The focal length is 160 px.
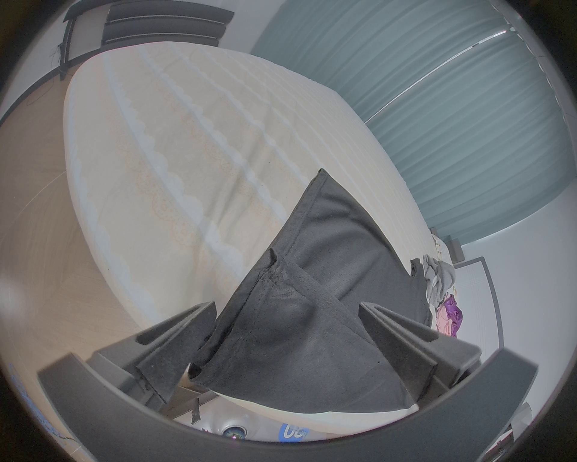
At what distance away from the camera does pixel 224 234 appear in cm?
13.0

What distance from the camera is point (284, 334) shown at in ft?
0.390

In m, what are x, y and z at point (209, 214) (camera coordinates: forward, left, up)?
(0.128, 0.069, 0.015)

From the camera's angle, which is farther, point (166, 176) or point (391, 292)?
point (391, 292)

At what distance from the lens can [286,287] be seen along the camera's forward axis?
5.51 inches

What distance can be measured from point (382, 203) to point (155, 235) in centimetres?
48.7

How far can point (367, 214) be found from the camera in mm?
266

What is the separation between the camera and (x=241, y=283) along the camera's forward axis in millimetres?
124

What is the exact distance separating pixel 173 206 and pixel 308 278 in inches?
5.66

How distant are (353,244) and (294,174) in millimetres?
139

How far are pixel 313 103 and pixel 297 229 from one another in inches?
18.57

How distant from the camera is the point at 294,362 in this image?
0.113 meters

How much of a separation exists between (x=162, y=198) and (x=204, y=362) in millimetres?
130

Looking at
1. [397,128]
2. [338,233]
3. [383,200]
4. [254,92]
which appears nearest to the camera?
[338,233]

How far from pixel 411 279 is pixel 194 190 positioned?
0.515 metres

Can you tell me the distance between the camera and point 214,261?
0.118m

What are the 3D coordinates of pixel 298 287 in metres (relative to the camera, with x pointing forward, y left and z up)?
(0.147, -0.010, -0.055)

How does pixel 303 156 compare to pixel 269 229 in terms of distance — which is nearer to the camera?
pixel 269 229

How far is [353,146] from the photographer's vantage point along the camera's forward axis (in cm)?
44.4

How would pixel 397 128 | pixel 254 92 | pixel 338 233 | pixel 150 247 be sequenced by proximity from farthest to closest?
pixel 397 128 → pixel 254 92 → pixel 338 233 → pixel 150 247

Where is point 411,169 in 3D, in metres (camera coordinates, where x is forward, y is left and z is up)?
(1.184, -1.182, 0.592)

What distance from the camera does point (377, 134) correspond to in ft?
3.925
